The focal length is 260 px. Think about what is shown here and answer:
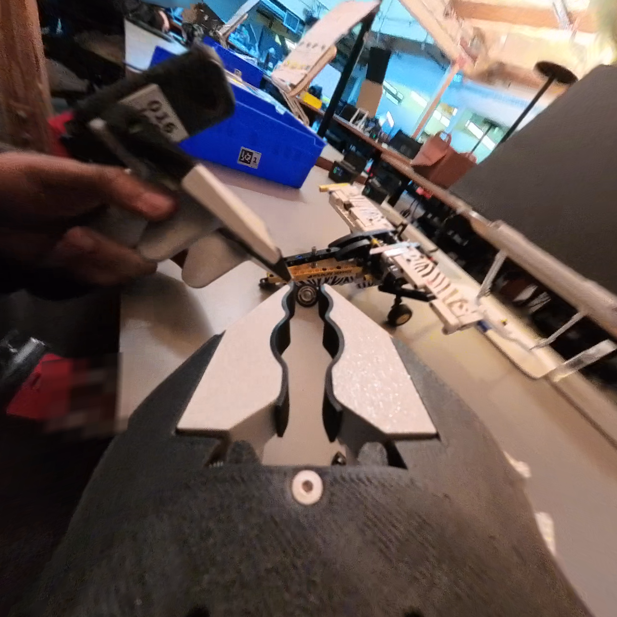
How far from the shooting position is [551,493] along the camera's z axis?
24.6cm

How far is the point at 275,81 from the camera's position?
1147 mm

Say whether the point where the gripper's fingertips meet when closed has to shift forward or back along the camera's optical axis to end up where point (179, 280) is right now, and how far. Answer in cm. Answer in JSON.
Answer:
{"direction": "forward", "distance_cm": 7.8}

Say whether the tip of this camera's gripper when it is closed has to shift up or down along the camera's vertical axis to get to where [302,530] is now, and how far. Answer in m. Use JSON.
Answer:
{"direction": "down", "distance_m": 0.052}

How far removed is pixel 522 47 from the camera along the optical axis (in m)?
4.58

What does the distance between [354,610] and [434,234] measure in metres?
2.16

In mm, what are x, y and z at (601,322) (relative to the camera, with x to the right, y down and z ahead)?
(384, 18, 339)

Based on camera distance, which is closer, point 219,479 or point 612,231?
point 219,479

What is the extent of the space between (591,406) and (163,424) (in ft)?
2.13

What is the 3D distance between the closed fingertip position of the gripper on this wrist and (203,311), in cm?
11.1

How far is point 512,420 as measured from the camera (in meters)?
0.30

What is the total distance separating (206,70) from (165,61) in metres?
0.03

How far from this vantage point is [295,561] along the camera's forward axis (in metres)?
0.04

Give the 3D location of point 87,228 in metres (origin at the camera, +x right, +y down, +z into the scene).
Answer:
(-0.136, -0.050, 0.160)

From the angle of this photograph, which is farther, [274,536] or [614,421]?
[614,421]

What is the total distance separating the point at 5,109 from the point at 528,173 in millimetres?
2131

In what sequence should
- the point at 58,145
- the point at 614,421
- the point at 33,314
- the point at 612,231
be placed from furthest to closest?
1. the point at 58,145
2. the point at 614,421
3. the point at 612,231
4. the point at 33,314

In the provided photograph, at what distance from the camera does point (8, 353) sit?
14.9 centimetres

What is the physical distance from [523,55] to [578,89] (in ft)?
22.29

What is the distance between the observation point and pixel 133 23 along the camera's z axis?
45.50 inches

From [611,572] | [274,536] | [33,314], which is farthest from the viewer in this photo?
[611,572]

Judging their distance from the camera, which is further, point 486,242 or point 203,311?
point 486,242

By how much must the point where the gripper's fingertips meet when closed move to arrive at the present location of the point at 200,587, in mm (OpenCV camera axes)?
(-16, 56, -114)

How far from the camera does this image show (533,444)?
0.29 metres

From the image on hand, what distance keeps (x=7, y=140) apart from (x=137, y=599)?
7.166 feet

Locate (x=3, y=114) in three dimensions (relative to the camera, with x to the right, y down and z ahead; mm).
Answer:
(-1483, -941, 1258)

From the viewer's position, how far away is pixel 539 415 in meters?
0.34
